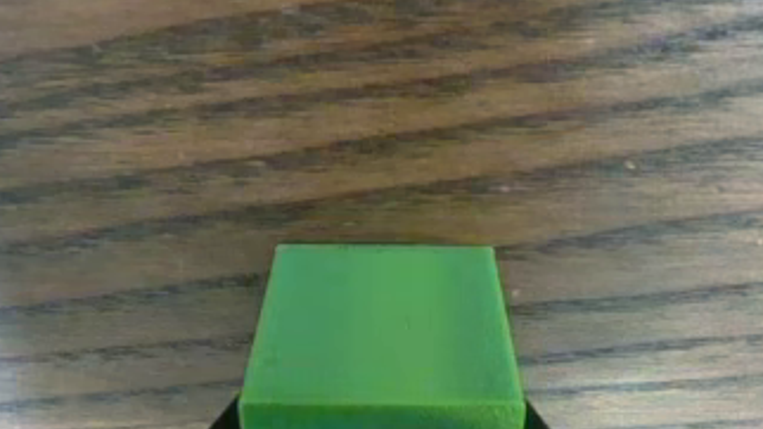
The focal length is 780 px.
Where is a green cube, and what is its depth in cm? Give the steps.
Pixel: (382, 411)
Endpoints: (240, 413), (524, 413)
Span in the image = 524 - 240 = 284 px
True span ≈ 2.7 cm
Depth = focal length · true span / span in the image = 780 · 2.7 / 284 = 7.4 cm
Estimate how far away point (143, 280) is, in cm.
9.6
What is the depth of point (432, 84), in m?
0.084
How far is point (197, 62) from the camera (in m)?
0.083
